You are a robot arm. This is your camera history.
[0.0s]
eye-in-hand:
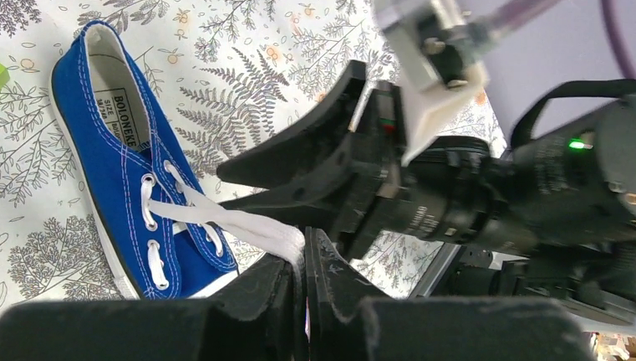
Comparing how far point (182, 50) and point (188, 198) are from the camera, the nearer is point (188, 198).
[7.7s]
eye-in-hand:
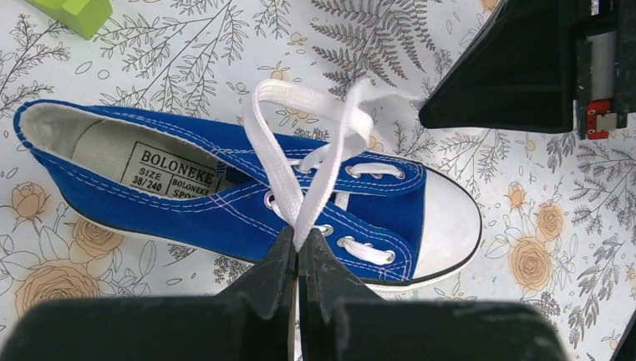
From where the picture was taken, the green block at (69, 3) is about 19.2 cm away.
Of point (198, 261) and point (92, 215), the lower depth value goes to point (92, 215).
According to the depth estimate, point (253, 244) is 18.0 cm from the camera.
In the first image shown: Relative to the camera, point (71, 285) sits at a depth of 26.4 cm.
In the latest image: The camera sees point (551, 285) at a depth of 29.1 cm.
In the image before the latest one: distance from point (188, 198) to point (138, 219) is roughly 3.8 cm
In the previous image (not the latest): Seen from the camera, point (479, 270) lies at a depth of 52.3 cm.
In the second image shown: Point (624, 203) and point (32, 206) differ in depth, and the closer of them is point (32, 206).
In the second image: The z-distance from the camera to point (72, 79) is 20.9 cm.
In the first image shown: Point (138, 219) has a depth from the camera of 25.2 cm.
